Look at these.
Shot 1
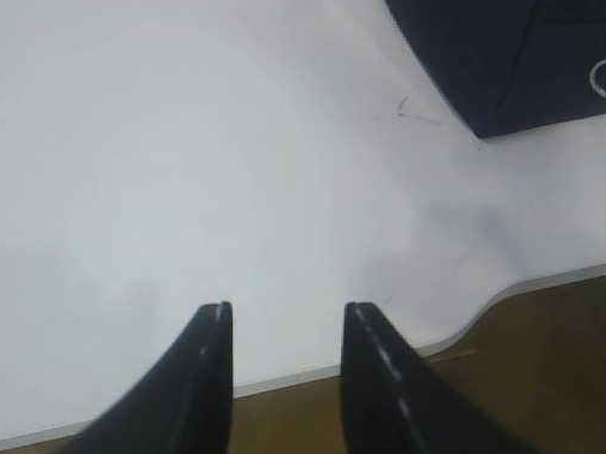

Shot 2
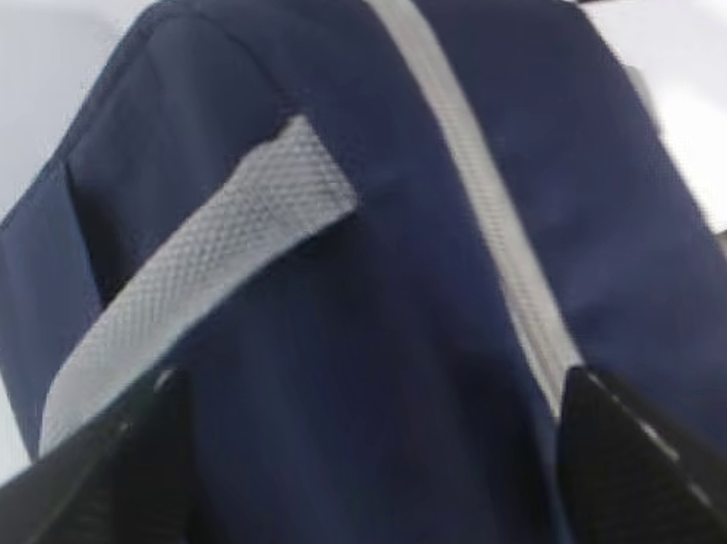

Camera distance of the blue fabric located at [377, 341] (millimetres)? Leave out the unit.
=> 118
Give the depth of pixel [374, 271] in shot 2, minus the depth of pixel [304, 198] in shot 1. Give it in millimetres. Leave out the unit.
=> -310
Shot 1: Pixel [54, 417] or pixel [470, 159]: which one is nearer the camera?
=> pixel [54, 417]
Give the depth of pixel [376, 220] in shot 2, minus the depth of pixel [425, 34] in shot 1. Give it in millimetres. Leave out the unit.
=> -356
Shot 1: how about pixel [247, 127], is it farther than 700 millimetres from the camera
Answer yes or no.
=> No.
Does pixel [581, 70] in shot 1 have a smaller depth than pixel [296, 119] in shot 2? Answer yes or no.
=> No.
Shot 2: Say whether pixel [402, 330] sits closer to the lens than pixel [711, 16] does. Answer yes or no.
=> Yes.
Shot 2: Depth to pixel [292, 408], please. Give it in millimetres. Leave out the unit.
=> 119
